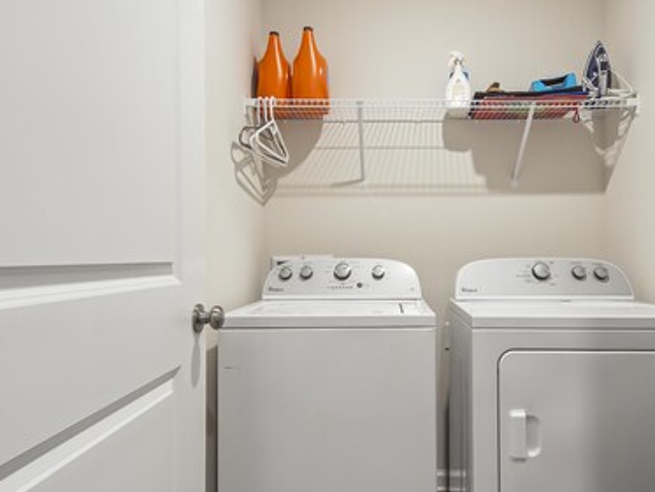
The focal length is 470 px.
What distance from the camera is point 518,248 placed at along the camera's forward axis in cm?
220

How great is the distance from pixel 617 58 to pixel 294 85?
1.47 metres

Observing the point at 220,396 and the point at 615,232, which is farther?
the point at 615,232

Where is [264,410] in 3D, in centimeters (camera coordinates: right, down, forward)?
(-18, 49, 141)

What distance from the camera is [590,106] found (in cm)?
196

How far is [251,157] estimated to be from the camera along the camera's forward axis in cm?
207

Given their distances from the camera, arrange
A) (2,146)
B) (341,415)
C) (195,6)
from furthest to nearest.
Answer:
(341,415) > (195,6) > (2,146)

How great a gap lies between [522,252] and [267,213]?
1.25 meters

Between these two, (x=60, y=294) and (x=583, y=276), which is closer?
(x=60, y=294)

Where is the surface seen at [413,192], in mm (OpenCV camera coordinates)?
(425, -258, 2260)

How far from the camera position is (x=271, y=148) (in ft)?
7.16

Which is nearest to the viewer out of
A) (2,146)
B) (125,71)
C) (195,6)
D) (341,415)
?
(2,146)

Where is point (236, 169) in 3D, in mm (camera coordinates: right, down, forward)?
(-347, -295, 1862)

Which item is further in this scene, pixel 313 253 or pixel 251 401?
pixel 313 253

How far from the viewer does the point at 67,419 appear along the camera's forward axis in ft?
2.06

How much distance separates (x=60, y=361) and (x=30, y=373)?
0.16 ft

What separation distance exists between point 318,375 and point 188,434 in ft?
1.52

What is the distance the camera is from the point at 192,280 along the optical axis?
106 cm

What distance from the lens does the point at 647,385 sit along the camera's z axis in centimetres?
127

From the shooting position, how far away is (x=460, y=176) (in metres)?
2.24

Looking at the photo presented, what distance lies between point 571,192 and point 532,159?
0.81 ft

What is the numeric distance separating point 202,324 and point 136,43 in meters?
0.58

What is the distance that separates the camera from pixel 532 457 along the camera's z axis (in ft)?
4.27
